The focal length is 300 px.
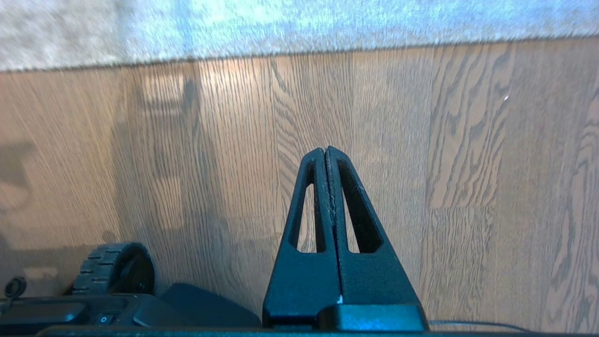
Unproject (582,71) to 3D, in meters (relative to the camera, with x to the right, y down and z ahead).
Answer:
(0.434, -0.153, 0.461)

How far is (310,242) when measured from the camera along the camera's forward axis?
1.767 feet

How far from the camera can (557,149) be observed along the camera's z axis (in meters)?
0.495

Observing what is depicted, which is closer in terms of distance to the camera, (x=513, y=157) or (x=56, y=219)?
(x=513, y=157)

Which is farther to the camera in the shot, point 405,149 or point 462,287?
point 462,287

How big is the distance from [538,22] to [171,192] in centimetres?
63.0

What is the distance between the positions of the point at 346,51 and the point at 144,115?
0.335 metres

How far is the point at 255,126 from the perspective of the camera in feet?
1.602

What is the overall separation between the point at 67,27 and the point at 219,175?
1.011ft

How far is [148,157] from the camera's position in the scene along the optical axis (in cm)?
50.7

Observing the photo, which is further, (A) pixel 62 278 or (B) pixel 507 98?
(A) pixel 62 278

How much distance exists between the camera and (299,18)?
0.435 m

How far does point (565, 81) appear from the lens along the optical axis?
464mm

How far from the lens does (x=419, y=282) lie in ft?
1.826

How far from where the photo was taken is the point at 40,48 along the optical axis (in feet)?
1.475

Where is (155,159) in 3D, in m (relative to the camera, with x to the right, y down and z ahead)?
(-0.244, -0.019, 0.508)

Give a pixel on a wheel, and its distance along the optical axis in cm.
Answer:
(115,266), 45.6 cm

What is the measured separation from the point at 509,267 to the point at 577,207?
15.3 centimetres
